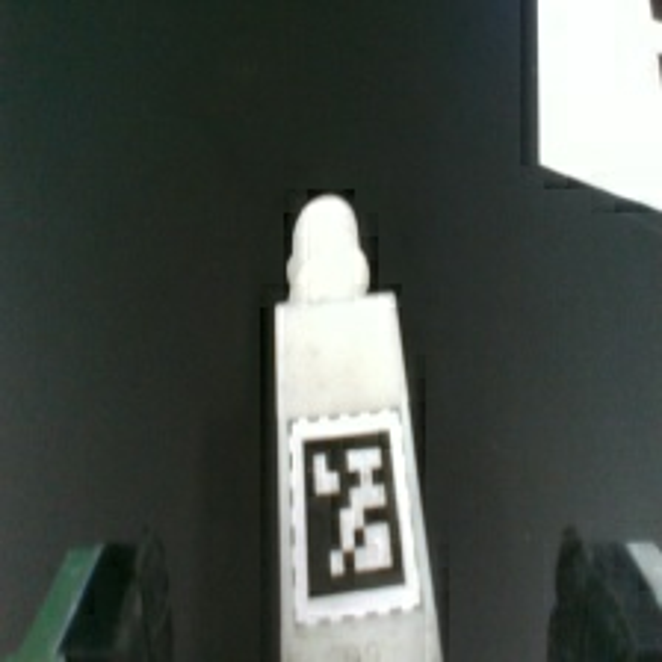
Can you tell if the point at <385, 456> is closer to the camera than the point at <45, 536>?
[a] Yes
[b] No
a
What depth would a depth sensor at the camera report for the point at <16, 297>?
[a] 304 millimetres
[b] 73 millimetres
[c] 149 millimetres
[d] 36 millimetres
c
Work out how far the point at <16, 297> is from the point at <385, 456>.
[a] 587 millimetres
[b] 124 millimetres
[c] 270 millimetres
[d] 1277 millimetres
b
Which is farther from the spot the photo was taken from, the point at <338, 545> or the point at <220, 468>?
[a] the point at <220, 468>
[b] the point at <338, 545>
a
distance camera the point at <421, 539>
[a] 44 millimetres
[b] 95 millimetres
b
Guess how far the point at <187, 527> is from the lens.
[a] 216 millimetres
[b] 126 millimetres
b
